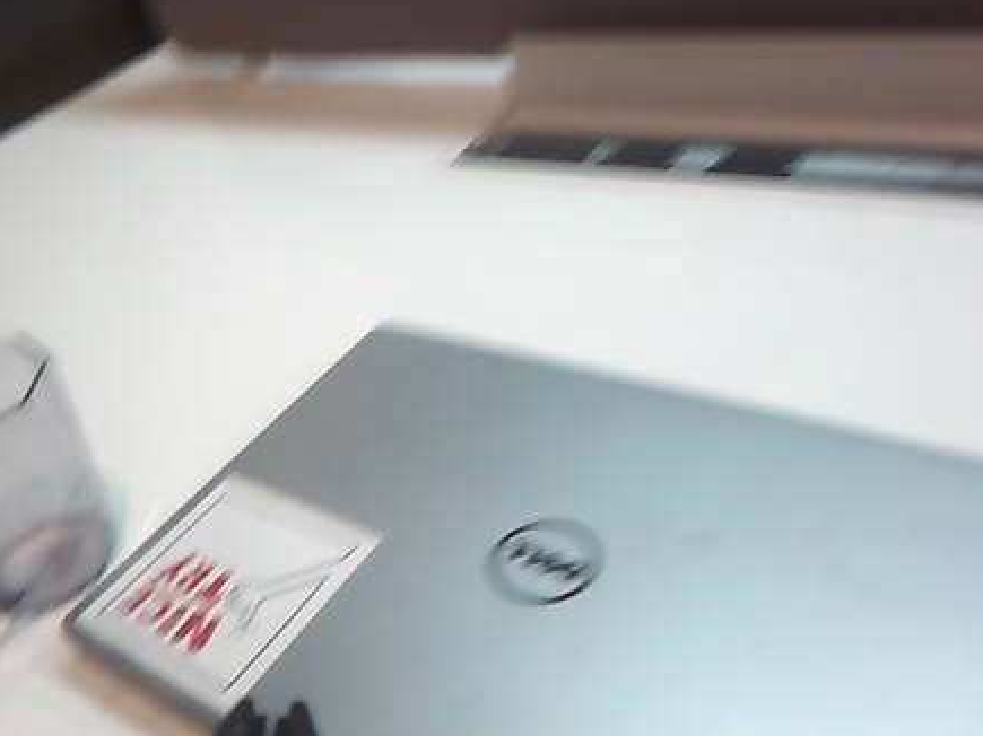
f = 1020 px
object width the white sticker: 9 cm
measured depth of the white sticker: 42 cm
